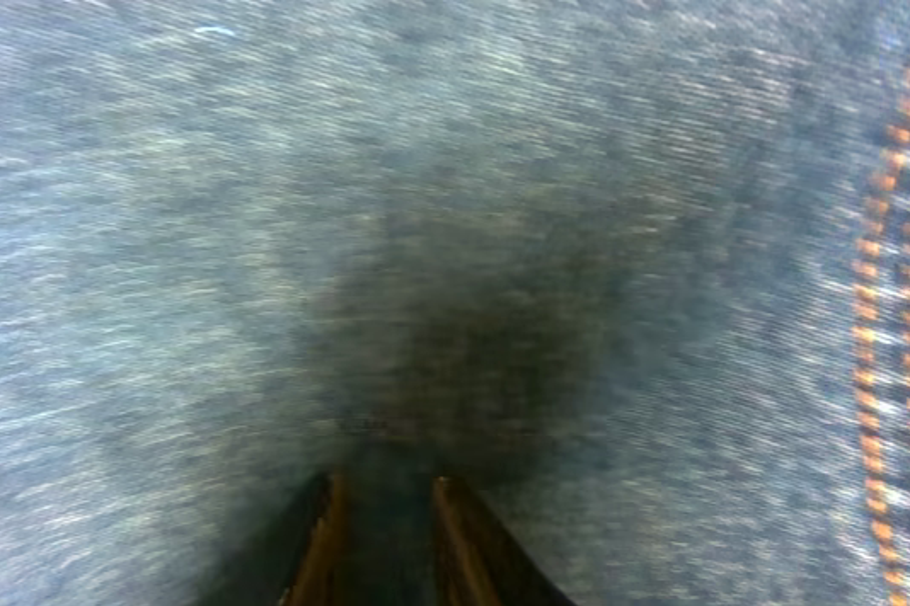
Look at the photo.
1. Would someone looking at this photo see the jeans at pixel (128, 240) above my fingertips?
Yes.
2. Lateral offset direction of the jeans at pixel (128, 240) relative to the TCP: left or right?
The answer is left.
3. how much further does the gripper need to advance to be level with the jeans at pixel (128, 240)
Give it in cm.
1.9 cm ahead.
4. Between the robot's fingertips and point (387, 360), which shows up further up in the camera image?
Point (387, 360) is further up in the camera image.
